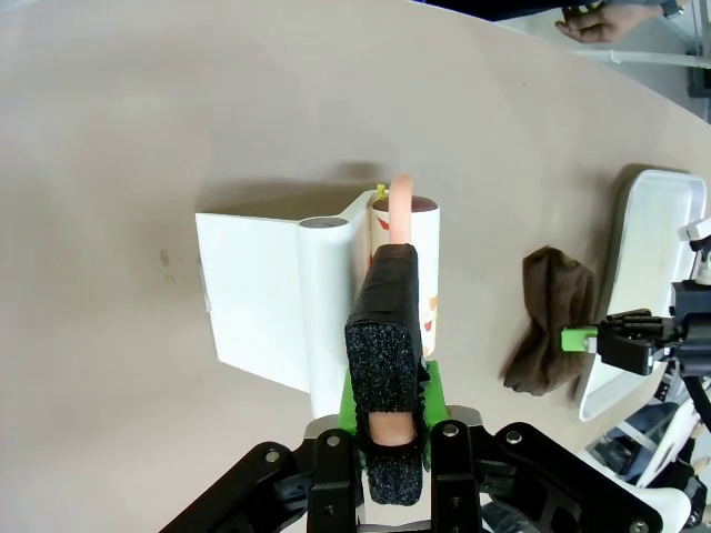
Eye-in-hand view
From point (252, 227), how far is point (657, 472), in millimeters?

~2783 mm

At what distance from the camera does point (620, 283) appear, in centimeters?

~47.5 cm

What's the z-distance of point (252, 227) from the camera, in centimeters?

~20.6 cm

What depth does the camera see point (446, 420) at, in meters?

~0.107 m

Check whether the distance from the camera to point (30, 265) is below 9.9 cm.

no

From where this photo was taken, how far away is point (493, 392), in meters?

~0.423 m

